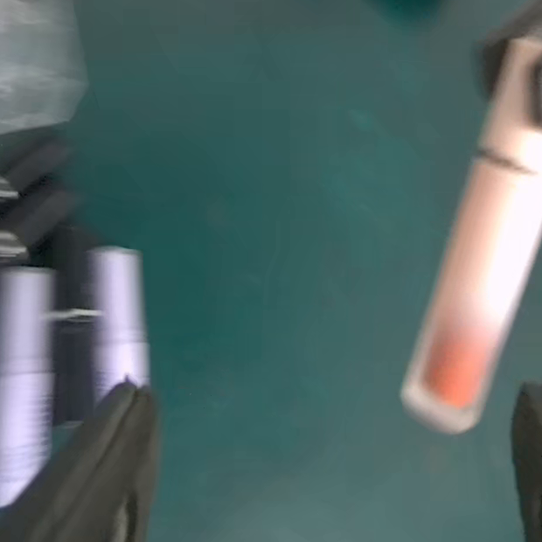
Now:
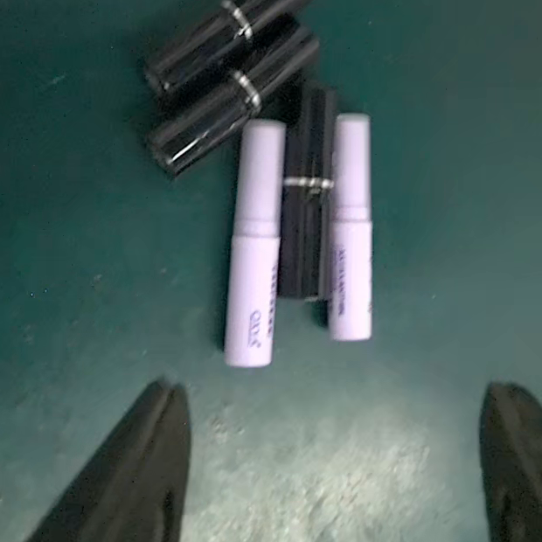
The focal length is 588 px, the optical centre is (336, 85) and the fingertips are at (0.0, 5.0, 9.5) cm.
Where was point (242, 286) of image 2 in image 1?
out of view
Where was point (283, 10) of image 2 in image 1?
[43, 173]
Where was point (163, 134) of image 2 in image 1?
out of view
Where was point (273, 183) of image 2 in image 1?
[31, 322]
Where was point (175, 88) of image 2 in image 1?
out of view
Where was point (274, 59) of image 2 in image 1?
[32, 214]
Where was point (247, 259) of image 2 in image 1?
[2, 398]
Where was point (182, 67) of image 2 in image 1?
out of view
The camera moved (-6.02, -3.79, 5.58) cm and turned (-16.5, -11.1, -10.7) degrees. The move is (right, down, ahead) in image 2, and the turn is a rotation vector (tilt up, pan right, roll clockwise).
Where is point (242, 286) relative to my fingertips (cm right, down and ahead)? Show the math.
Match in image 1: out of view, so can't triangulate
Depth: about 20.8 cm
Right of the camera: about -3.3 cm
Down from the camera: about 6.7 cm
Offset = (right, down, depth) - fingertips = (-3.3, 6.7, 20.8) - (0.0, 5.0, 9.5) = (-3.3, 1.7, 11.3) cm
If I closed now, would that point be between the fingertips? no
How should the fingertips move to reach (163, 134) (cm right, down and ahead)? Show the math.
Match in image 1: out of view, so can't triangulate
Depth: about 20.4 cm
Right of the camera = (x - centre x) * depth / focal length = (163 - 336) * 20.4 / 588 = -6.0 cm
Down from the camera = (y - centre y) * depth / focal length = (134 - 85) * 20.4 / 588 = 1.7 cm
Offset = (right, down, depth) - fingertips = (-6.0, 1.7, 20.4) - (0.0, 5.0, 9.5) = (-6.0, -3.3, 10.9) cm
If I closed now, would that point be between the fingertips? no
